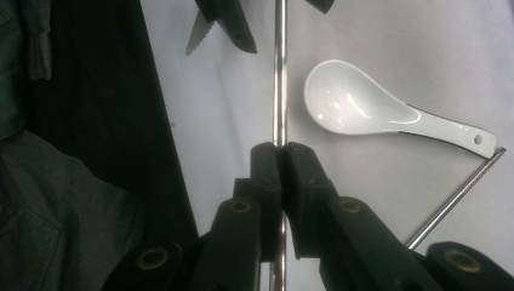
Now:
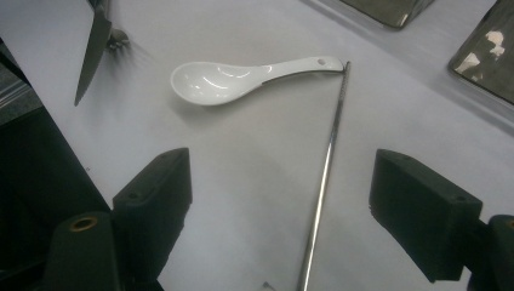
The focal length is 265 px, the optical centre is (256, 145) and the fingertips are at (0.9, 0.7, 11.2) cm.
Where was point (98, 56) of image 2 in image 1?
out of view
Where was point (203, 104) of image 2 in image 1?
[320, 124]
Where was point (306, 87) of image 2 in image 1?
[436, 153]
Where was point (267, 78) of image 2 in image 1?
[407, 129]
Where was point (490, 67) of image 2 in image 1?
out of view
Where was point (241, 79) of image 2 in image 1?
[377, 110]
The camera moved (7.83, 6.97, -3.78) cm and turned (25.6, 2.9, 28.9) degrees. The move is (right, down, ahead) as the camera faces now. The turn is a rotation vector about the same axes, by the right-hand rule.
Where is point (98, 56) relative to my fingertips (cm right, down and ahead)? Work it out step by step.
In image 1: out of view, so can't triangulate
Depth ~ 21.1 cm
Right of the camera ~ -12.7 cm
Down from the camera ~ -7.2 cm
From the fingertips = (right, down, depth) - fingertips = (-12.7, -7.2, 21.1) - (0.9, 0.7, 11.2) = (-13.6, -7.9, 9.9) cm
Between the fingers? no
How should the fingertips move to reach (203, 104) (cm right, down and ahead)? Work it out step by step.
In image 1: (320, 124)
Lens distortion: small
With the camera's turn undone = (320, 124) rotated by (-25.6, -2.9, -28.9) degrees = (320, 214)
Shift in x = 320 - 203 = 117 px
Pixels from centre = 320 - 256 = 64 px
Depth = (focal length * move right - pixels from centre * move ahead) / shift = (265 * 7.83 - 64 * (-3.78)) / 117 = (2074.95 - (-241.92)) / 117 = 2316.87 / 117 = 19.8 cm
Right of the camera = (x - centre x) * depth / focal length = (203 - 256) * 19.8 / 265 = -4.0 cm
Down from the camera = (y - centre y) * depth / focal length = (104 - 145) * 19.8 / 265 = -3.1 cm
From the fingertips = (right, down, depth) - fingertips = (-4.0, -3.1, 19.8) - (0.9, 0.7, 11.2) = (-4.9, -3.8, 8.6) cm
Between the fingers? no
